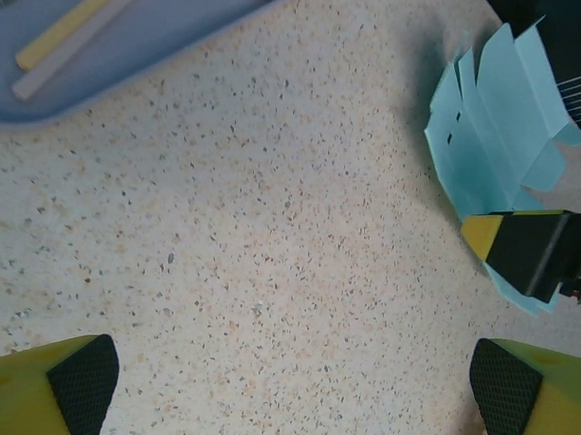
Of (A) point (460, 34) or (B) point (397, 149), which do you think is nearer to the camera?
(B) point (397, 149)

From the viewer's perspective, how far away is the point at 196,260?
20.8 cm

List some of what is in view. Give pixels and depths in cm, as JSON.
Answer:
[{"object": "blue box", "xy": [498, 135], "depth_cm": 43.8}, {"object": "blue tray", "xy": [146, 50], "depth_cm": 19.5}]

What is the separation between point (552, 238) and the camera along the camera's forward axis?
23.9 centimetres

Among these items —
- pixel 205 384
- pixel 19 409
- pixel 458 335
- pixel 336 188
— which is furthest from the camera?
pixel 458 335

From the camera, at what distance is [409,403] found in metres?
0.310

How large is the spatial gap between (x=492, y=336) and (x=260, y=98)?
35.6 centimetres

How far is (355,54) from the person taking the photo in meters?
0.300

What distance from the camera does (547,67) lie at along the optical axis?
47.4 cm

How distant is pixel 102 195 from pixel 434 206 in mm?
286

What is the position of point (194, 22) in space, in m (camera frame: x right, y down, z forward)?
(-0.055, -0.113, 0.212)

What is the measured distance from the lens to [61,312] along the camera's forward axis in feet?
0.549

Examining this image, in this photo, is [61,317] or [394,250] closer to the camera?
[61,317]

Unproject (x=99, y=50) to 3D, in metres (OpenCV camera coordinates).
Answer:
(-0.094, -0.083, 0.181)

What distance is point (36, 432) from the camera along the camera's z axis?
65mm

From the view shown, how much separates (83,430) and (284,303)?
0.168 metres

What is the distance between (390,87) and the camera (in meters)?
0.324

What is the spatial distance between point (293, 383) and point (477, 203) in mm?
263
